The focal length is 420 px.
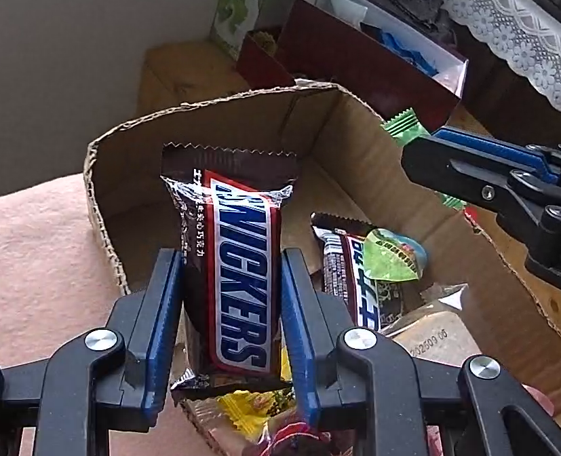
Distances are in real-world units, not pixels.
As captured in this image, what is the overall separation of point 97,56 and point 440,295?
675mm

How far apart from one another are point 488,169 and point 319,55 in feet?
1.86

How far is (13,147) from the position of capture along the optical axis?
0.66 meters

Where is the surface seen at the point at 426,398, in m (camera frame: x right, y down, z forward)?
(0.030, 0.035, 0.076)

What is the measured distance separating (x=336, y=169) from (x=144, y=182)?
0.423 ft

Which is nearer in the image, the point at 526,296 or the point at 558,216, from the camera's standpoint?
the point at 558,216

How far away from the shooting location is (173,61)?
70.9cm

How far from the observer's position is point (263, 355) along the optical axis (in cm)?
11.1

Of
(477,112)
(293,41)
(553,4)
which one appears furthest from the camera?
(477,112)

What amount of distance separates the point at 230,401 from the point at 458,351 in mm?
108

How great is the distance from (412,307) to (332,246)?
59mm

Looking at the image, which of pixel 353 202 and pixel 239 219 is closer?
pixel 239 219

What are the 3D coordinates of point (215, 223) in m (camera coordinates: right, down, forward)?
(-0.018, -0.001, 0.113)

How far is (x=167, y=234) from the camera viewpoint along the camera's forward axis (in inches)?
8.77

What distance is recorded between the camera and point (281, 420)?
150 millimetres

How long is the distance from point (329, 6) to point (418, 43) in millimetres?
186

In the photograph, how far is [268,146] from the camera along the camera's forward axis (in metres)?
0.26

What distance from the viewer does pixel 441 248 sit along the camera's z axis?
0.23m

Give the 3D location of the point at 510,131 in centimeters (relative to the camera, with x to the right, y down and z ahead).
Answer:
(75.3, -27.3, 118.1)

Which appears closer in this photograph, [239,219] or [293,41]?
[239,219]

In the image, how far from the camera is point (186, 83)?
2.246 ft

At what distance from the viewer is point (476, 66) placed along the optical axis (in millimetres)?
1142

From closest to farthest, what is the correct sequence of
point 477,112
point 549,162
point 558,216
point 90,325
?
point 558,216 → point 549,162 → point 90,325 → point 477,112
